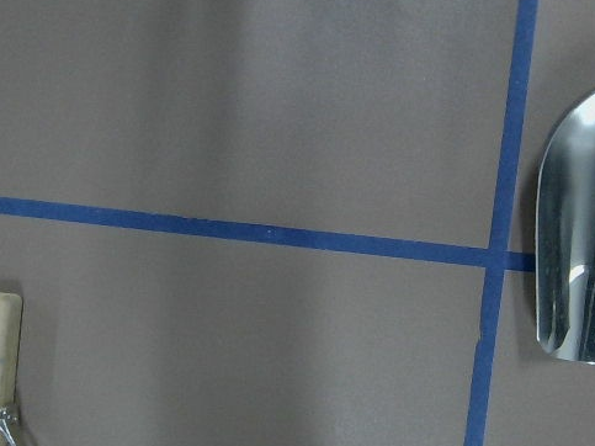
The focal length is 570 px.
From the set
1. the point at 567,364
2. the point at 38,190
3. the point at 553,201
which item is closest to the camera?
the point at 553,201

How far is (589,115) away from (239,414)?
0.776ft

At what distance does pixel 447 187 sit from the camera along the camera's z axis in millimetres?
306

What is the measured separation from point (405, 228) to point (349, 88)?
0.269ft

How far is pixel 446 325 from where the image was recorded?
307 mm

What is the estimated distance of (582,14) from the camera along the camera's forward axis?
0.299 meters

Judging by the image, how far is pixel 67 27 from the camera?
12.65 inches

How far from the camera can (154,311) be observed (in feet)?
1.049

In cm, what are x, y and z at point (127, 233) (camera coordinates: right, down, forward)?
(-9.6, 0.6, 32.0)

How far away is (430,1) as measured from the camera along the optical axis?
0.305 m

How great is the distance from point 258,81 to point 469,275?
6.12 inches

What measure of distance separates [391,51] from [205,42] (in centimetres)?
10.1

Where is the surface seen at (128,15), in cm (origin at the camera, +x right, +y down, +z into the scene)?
(-9.4, -11.5, 31.9)

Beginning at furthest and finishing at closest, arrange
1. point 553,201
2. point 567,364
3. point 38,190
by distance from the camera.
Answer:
point 38,190 → point 567,364 → point 553,201

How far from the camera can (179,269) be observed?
318mm

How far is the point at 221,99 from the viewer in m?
0.315

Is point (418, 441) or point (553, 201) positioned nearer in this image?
point (553, 201)

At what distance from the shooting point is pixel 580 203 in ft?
0.905

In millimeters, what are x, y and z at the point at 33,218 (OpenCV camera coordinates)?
(-150, -2, 324)

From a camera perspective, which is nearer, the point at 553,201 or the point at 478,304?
the point at 553,201

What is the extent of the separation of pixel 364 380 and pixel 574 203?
0.141 metres

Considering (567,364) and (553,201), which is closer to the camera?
(553,201)

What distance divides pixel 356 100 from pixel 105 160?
14.4cm
